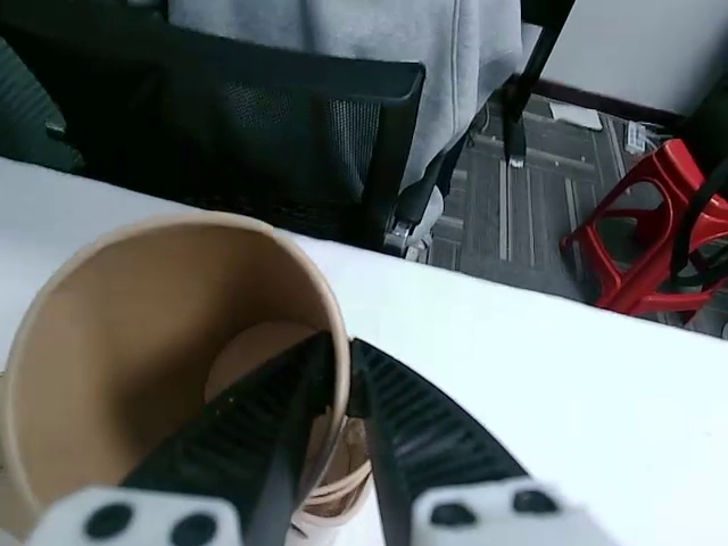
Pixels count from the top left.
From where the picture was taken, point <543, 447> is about 39.8 centimetres away.
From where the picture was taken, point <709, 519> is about 38.4 centimetres away.
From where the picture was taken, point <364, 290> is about 46.2 centimetres away.
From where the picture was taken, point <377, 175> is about 52.6 centimetres away.
